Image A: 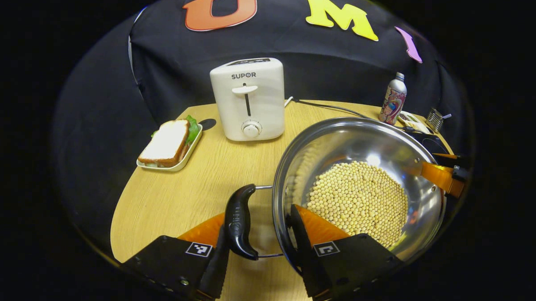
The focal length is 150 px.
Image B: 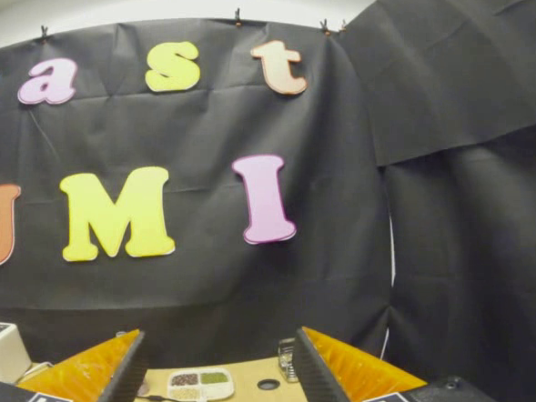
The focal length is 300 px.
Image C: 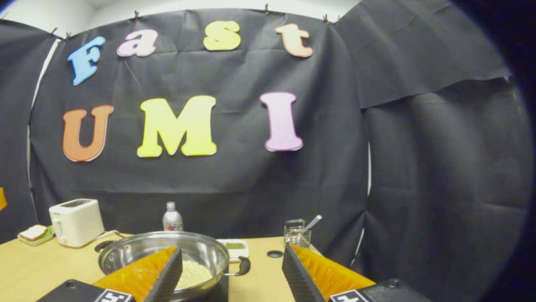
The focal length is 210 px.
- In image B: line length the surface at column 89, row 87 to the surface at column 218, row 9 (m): 0.700
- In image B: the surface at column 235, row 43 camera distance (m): 1.006
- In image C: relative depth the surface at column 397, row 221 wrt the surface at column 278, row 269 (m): 0.227
